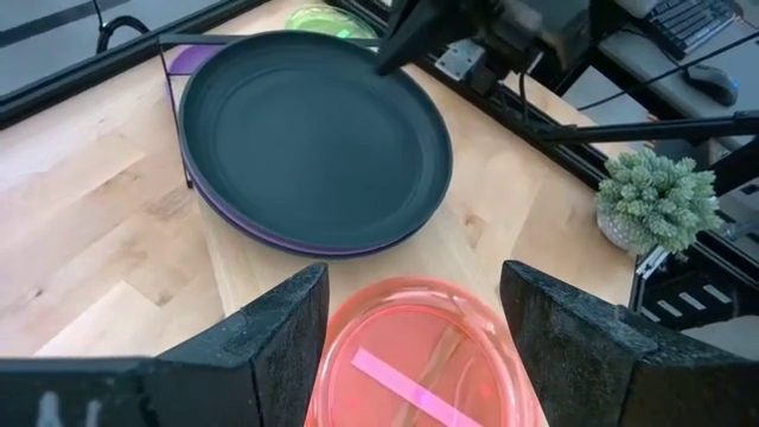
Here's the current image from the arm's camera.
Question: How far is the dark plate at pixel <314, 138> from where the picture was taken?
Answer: 29.4 cm

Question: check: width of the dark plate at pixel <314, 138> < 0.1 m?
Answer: Nope

